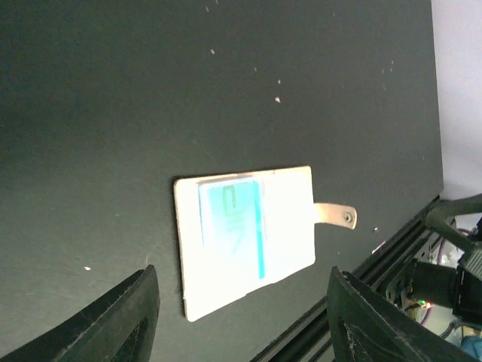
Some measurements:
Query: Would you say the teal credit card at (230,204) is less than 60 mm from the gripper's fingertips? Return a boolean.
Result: False
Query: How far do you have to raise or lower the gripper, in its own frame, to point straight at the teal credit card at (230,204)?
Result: Down 44 mm
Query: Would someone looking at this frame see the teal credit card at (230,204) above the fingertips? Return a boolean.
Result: True
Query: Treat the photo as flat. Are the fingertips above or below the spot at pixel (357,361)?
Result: Above
